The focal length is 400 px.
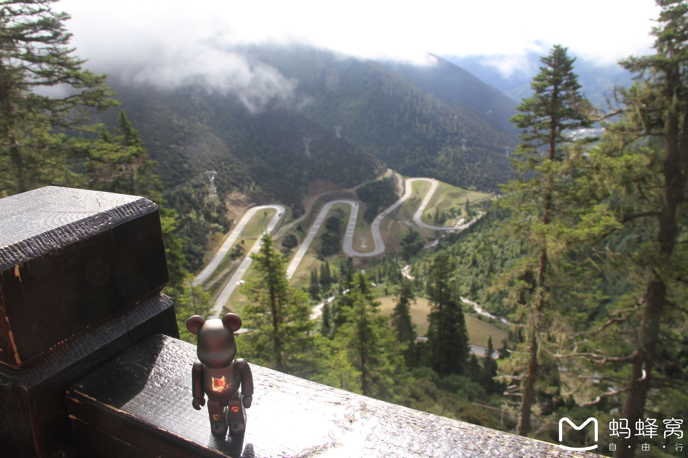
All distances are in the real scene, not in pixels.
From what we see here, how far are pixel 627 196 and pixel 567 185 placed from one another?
232 cm

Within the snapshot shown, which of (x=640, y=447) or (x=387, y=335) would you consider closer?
(x=640, y=447)

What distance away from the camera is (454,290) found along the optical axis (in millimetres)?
31500

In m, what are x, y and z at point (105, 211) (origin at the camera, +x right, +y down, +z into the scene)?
(-0.84, -0.06, 1.40)

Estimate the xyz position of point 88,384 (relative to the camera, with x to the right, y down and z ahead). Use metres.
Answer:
(-0.85, 0.52, 1.32)

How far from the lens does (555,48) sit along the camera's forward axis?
10.7m

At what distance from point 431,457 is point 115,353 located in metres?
1.18

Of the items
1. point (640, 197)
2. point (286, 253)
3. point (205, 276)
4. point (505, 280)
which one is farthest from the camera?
point (286, 253)

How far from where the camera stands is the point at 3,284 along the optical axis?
108cm

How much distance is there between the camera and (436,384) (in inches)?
934

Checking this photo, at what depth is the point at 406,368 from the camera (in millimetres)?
19016

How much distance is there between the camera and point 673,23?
7.32m

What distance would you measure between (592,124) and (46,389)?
38.6 ft

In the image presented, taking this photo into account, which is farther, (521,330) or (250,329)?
(250,329)

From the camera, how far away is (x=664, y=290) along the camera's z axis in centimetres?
783

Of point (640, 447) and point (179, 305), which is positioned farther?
point (179, 305)

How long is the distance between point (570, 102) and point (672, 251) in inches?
160

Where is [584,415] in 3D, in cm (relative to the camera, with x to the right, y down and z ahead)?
(1126, 876, 1855)

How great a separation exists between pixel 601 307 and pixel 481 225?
42.9 metres

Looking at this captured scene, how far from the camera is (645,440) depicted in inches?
464

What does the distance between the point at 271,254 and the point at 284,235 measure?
202 ft

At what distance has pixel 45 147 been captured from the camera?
1290 cm

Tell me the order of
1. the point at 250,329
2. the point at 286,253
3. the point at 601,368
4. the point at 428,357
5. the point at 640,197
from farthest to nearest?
the point at 286,253
the point at 428,357
the point at 250,329
the point at 601,368
the point at 640,197
